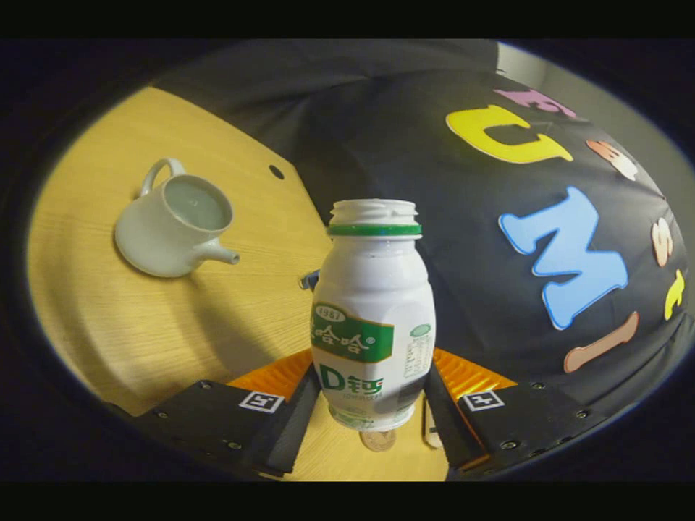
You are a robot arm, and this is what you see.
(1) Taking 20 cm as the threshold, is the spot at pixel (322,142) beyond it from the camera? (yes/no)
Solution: Yes
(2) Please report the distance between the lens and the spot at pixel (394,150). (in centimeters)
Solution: 49.3
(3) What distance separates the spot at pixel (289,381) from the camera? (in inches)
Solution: 3.6
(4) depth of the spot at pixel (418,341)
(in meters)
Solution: 0.087
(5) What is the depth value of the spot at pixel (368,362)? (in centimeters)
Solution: 8.2
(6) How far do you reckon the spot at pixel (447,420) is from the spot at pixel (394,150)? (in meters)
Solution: 0.600
